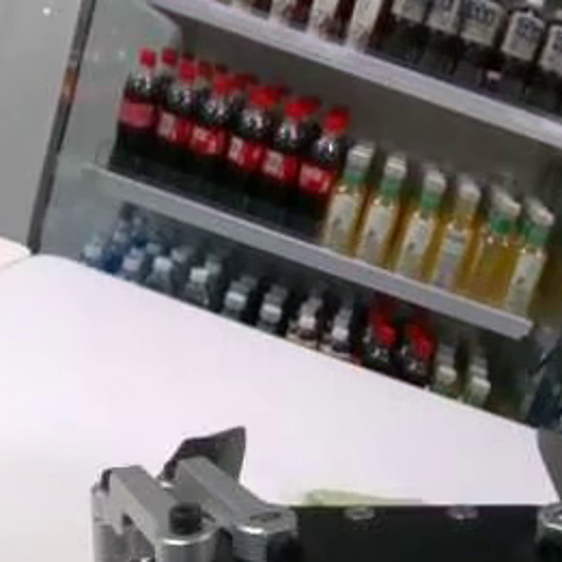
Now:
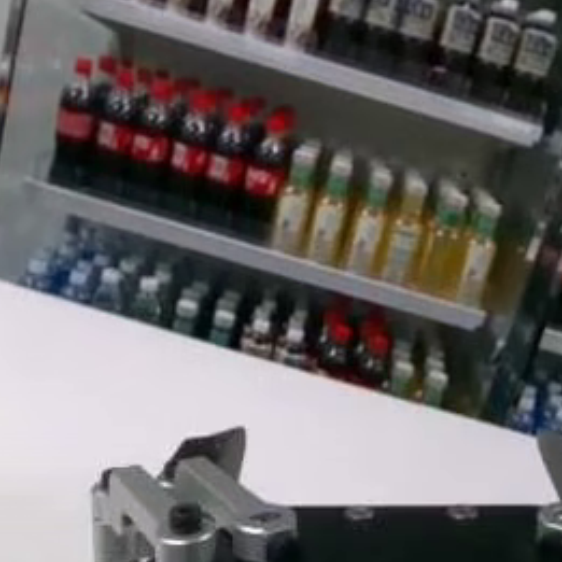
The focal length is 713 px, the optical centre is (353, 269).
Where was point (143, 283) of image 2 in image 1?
[193, 273]
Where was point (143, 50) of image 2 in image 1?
[205, 44]
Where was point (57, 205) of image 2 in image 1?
[114, 192]
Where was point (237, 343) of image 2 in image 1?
[283, 336]
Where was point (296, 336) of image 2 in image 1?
[340, 335]
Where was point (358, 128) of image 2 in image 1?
[413, 130]
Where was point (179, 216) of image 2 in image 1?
[233, 209]
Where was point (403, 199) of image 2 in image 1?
[456, 203]
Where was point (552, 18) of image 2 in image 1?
out of view
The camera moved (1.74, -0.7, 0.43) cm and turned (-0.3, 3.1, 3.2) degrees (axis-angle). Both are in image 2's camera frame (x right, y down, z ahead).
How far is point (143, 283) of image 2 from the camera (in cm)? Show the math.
Same point in image 1: (193, 273)
Lens distortion: small
With the camera's turn undone = (193, 273) rotated by (0.3, -3.1, -3.2) degrees = (152, 279)
Disparity in x = 152 - 143 = 9 px, too small to triangulate
Depth ≈ 135.8 cm
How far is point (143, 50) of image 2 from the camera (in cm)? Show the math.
Same point in image 1: (205, 44)
Lens distortion: small
With the camera's turn undone = (205, 44) rotated by (0.3, -3.1, -3.2) degrees = (151, 47)
Disparity in x = 151 - 143 = 8 px, too small to triangulate
Depth ≈ 159.3 cm
